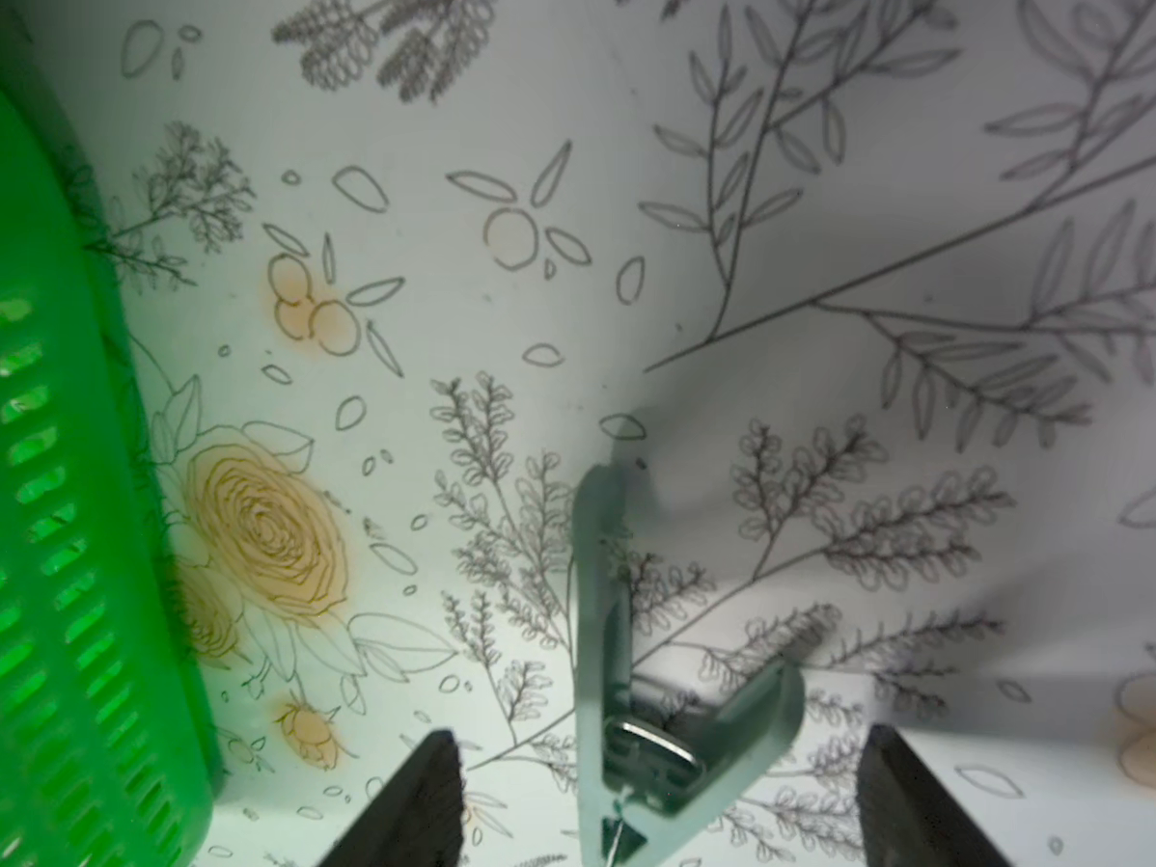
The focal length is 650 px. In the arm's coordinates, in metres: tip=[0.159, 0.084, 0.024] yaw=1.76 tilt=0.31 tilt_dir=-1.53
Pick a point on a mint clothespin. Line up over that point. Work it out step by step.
Mint clothespin: at (660, 782)
Where the gripper would land: (689, 671)
Offset right in the image ≈ -0.003 m
Offset up in the image ≈ -0.020 m
Image right, in the arm's axes = (cos(yaw), sin(yaw)) = (cos(1.76), sin(1.76)) = (-0.188, 0.982)
Image up, in the arm's axes = (-sin(yaw), cos(yaw)) = (-0.982, -0.188)
Move = offset right × image right + offset up × image up = -0.003 × (-0.188, 0.982) + (-0.020) × (-0.982, -0.188) = (0.020, 0.001) m
Goal = tip + move = (0.159, 0.084) + (0.020, 0.001) = (0.179, 0.085) m
Distance to move = √(0.020² + 0.001²) = 0.02002 m
Already lined up (within 0.02 m)? 0.02002 ≥ 0.02, so no
